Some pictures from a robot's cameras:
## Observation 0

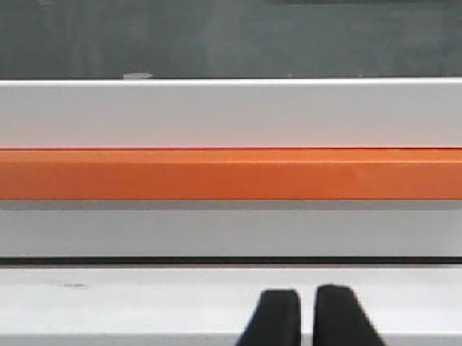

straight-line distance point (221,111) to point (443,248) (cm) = 15.0
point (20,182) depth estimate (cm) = 40.9
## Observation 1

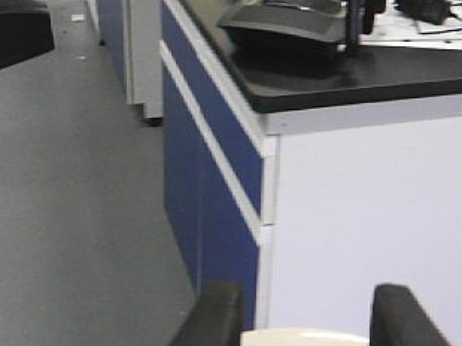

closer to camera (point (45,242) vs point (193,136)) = point (193,136)
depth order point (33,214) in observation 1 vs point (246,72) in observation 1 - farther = point (33,214) in observation 1
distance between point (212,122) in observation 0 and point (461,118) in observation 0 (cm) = 13.8
